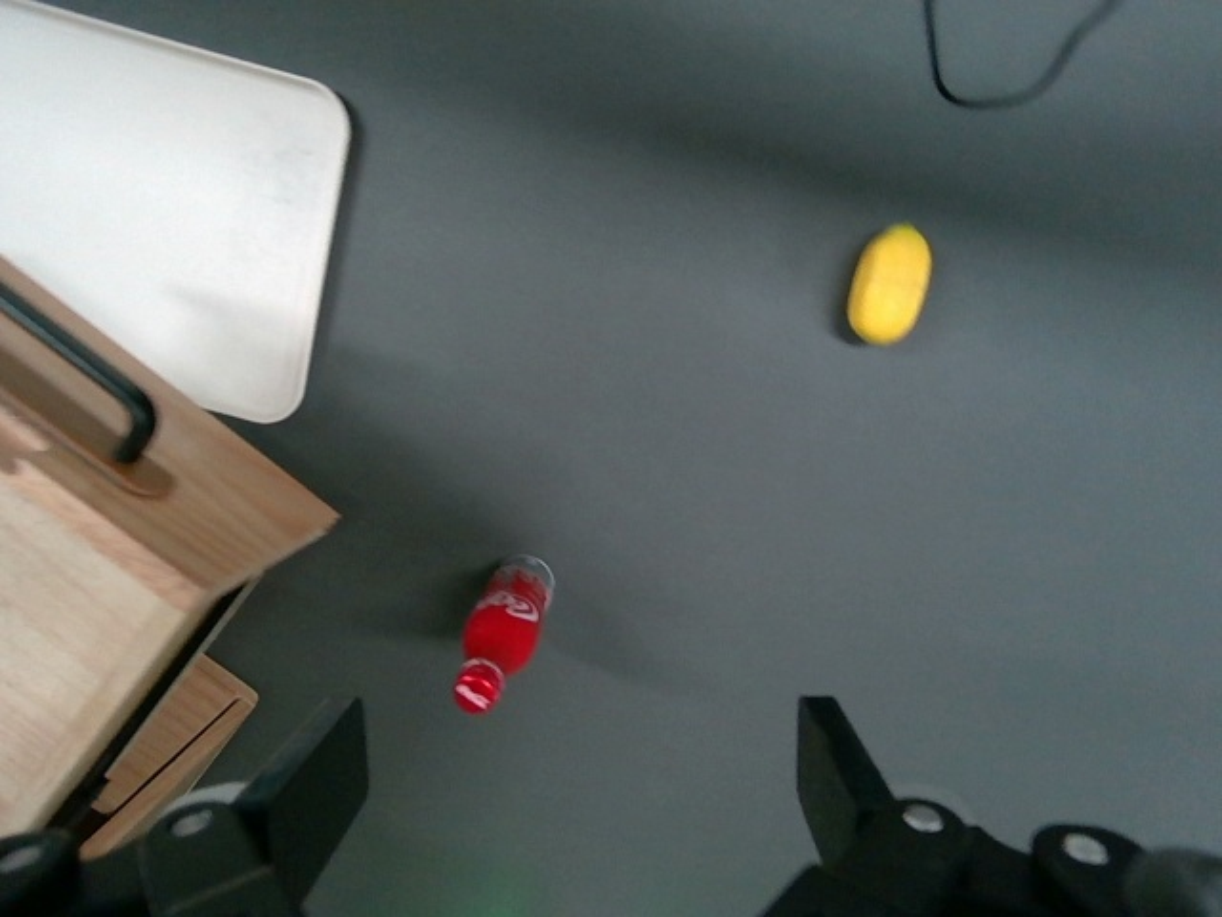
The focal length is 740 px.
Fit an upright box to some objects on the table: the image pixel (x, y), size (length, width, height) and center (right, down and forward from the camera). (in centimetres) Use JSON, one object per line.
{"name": "red soda bottle", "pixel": [503, 633], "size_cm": [4.9, 4.2, 18.8], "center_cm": [-7.5, 11.7, 54.5]}

